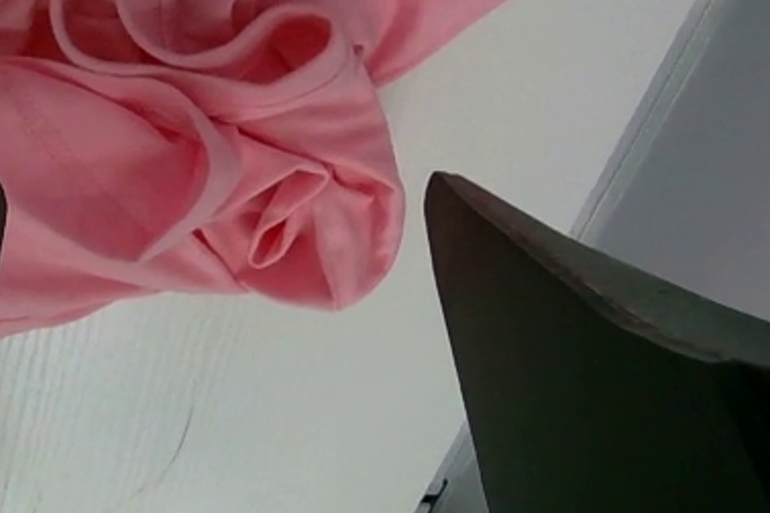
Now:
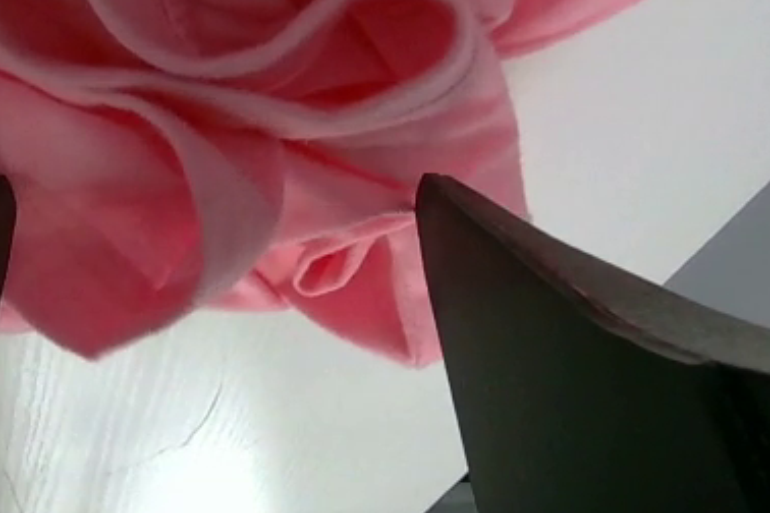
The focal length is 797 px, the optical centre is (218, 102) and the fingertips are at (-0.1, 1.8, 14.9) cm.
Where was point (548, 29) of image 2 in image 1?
[402, 61]
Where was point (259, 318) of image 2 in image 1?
[223, 307]
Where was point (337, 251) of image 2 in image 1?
[278, 223]
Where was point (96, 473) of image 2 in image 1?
out of view
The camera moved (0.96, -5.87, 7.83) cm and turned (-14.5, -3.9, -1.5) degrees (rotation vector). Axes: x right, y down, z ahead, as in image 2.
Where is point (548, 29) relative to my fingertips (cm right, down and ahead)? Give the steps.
Match in image 1: (402, 61)
Lens distortion: small
Without the rotation = (402, 61) rotated by (14.5, 3.9, 1.5) degrees = (474, -145)
Disparity in y = -145 - 29 = -174 px
Pixels from centre = -145 - 102 = -247 px
Depth = (focal length * move down - pixels from centre * move ahead) / disparity = (797 * (-5.87) - (-247) * 7.83) / (-174) = (-4678.39 - (-1934.01)) / (-174) = -2744.38 / (-174) = 15.8 cm
Right of the camera = (x - centre x) * depth / focal length = (548 - 218) * 15.8 / 797 = 6.5 cm
Down from the camera = (y - centre y) * depth / focal length = (29 - 102) * 15.8 / 797 = -1.4 cm
From the fingertips = (right, down, depth) - fingertips = (6.5, -1.4, 15.8) - (-0.1, 1.8, 14.9) = (6.6, -3.2, 0.9) cm
Between the fingers? no
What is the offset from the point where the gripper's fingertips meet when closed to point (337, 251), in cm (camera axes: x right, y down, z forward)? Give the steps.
Match in image 1: (278, 223)
Lens distortion: small
Without the rotation = (278, 223) rotated by (14.5, 3.9, 1.5) degrees = (332, 22)
Disparity in y = 22 - 251 = -229 px
Pixels from centre = 22 - 102 = -80 px
Depth = (focal length * move down - pixels from centre * move ahead) / disparity = (797 * (-5.87) - (-80) * 7.83) / (-229) = (-4678.39 - (-626.4)) / (-229) = -4051.99 / (-229) = 17.7 cm
Right of the camera = (x - centre x) * depth / focal length = (337 - 218) * 17.7 / 797 = 2.6 cm
Down from the camera = (y - centre y) * depth / focal length = (251 - 102) * 17.7 / 797 = 3.3 cm
From the fingertips = (right, down, depth) - fingertips = (2.6, 3.3, 17.7) - (-0.1, 1.8, 14.9) = (2.7, 1.5, 2.8) cm
Between the fingers? no
